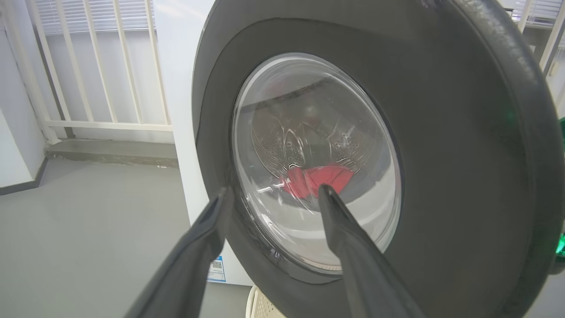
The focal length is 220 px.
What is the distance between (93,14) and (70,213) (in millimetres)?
1143

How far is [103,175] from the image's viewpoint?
1.34 metres

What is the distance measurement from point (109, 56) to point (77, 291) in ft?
4.47

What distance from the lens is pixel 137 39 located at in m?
1.25

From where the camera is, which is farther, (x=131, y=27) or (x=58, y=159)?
(x=58, y=159)

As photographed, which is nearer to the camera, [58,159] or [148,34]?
[148,34]

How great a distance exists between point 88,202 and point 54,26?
3.759 ft

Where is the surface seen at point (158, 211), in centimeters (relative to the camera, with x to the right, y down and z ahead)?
(-59.7, 19.5, 102.3)

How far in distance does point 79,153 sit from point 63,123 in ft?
0.98

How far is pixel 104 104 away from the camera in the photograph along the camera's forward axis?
1.47 m

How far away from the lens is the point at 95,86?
1405 millimetres

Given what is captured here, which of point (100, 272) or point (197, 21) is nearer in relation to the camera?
point (197, 21)

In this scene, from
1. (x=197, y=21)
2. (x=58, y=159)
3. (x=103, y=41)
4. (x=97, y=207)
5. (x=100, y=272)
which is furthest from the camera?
(x=58, y=159)

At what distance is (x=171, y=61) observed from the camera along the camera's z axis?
39.2 cm

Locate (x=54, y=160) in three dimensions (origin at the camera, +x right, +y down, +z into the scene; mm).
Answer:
(-1737, -82, 1556)

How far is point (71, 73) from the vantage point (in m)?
1.36

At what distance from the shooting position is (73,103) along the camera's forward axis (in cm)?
147.4

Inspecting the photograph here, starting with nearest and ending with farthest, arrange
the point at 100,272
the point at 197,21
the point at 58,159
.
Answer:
the point at 197,21 → the point at 100,272 → the point at 58,159

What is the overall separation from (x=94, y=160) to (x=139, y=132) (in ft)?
1.17

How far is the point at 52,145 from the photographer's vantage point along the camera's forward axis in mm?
1594

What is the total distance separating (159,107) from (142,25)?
482mm

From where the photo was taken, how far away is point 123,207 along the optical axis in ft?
3.40

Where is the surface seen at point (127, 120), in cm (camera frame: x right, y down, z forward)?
(-111.5, -36.2, 151.7)
